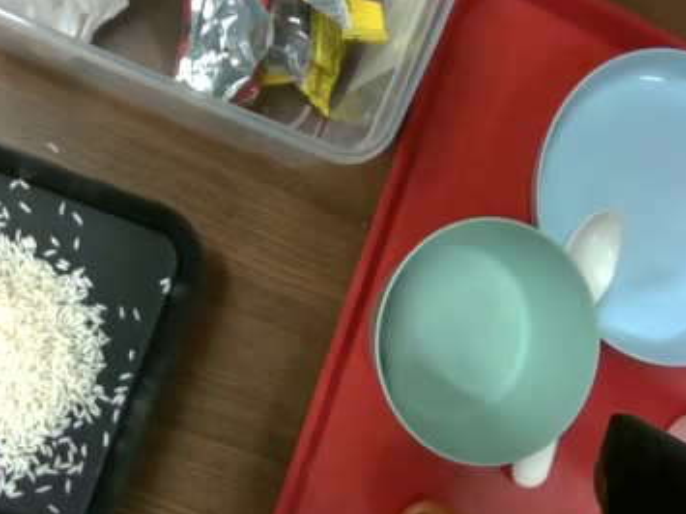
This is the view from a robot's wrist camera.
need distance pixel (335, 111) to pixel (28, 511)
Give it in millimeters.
Roughly 250 mm in a straight line.
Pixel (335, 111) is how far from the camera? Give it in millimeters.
Close to 335 mm.
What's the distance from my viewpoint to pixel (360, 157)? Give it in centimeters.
Close to 24.4 cm.
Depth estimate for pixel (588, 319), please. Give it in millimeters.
Roughly 329 mm.
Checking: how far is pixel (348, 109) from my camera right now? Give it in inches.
The depth is 12.2 in.
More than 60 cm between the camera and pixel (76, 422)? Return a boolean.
false
